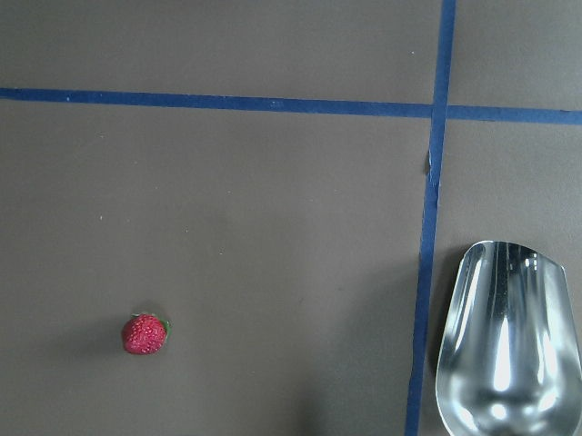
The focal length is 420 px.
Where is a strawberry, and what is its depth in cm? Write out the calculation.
Pixel: (146, 331)
Edges: (134, 353), (154, 314)
Apparent span = √((154 − 134)² + (353 − 314)²) = 44 px
True span ≈ 3.2 cm
Distance = focal length × true span / apparent span = 420 × 3.2 / 44 = 30.5 cm
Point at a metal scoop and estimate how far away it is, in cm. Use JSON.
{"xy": [510, 374], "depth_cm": 29.6}
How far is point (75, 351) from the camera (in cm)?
34.7
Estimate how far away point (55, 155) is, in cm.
33.7
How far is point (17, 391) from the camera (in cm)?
35.4
